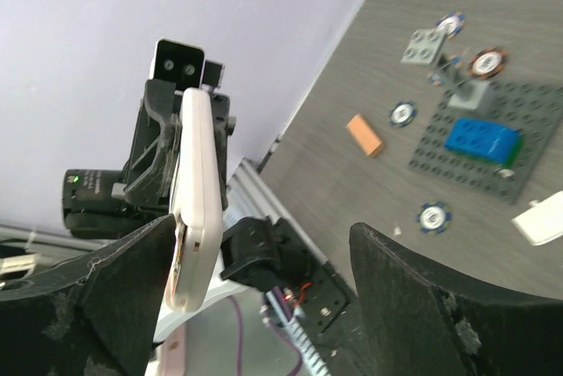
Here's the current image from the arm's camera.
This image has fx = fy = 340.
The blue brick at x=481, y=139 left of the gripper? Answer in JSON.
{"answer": false}
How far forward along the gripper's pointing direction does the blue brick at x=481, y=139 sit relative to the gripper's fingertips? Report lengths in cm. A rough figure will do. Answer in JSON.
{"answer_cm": 17}
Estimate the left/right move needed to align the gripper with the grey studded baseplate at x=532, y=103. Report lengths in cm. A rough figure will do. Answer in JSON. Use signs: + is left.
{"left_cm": -28}
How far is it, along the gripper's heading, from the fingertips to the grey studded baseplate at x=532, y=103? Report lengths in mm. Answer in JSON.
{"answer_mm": 208}
